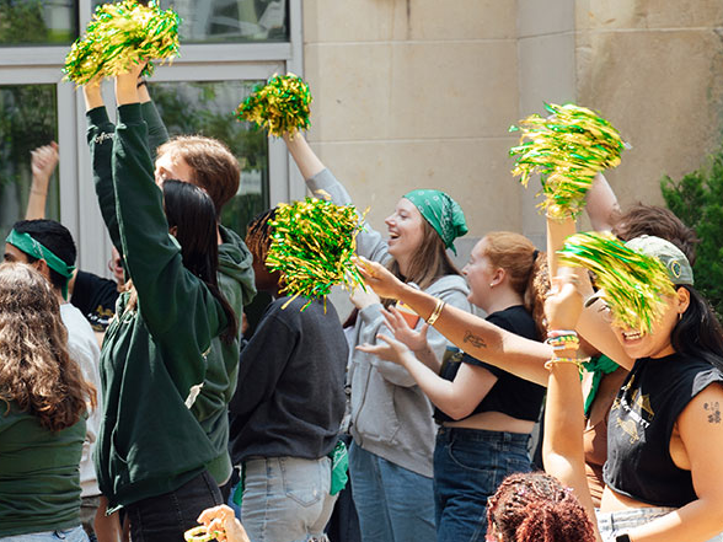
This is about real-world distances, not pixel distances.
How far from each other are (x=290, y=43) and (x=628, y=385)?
11079mm

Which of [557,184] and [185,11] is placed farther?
[185,11]

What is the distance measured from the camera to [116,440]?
9.80 meters

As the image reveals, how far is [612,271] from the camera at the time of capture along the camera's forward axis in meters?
7.96

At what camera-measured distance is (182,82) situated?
19.7 metres

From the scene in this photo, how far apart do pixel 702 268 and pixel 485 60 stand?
9.08 feet

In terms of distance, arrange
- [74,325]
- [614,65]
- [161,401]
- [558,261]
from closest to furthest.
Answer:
[558,261] < [161,401] < [74,325] < [614,65]

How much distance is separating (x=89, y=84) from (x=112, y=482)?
114 cm

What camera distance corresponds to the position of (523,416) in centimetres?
1138

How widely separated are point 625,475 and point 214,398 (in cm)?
175

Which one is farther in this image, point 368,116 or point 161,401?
point 368,116

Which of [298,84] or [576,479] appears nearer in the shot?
[576,479]

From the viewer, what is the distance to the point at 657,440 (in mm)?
8560

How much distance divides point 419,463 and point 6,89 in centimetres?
741

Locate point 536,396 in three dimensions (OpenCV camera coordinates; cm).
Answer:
(57, 41, 1135)

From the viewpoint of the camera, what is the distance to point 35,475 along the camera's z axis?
9.08 meters

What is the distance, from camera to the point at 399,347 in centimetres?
1195

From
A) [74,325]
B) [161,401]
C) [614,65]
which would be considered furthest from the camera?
[614,65]

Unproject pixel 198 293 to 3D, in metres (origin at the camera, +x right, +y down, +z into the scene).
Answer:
(-0.45, 0.06, 9.60)

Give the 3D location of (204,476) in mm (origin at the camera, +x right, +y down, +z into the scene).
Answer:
(-440, 577, 9827)

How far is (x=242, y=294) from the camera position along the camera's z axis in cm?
1042

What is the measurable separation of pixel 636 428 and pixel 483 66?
1097 centimetres

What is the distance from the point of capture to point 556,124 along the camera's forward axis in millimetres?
8316
